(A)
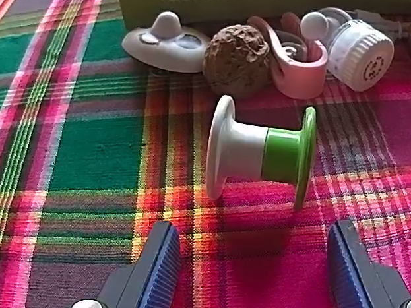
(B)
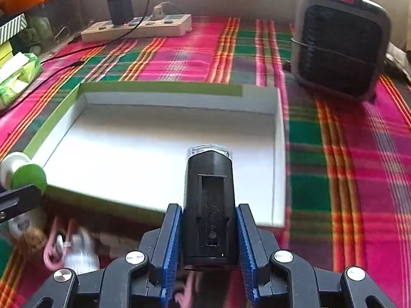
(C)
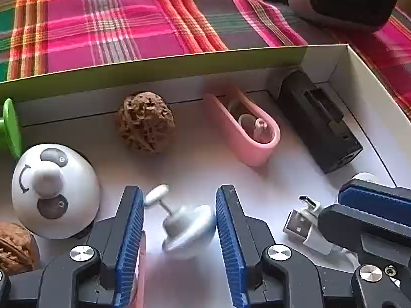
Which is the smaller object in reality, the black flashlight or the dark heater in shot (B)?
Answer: black flashlight
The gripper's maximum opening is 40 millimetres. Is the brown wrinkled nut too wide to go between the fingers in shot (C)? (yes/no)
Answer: No
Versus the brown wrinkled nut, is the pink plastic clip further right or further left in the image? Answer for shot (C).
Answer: right
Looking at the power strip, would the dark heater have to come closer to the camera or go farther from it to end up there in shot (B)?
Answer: farther
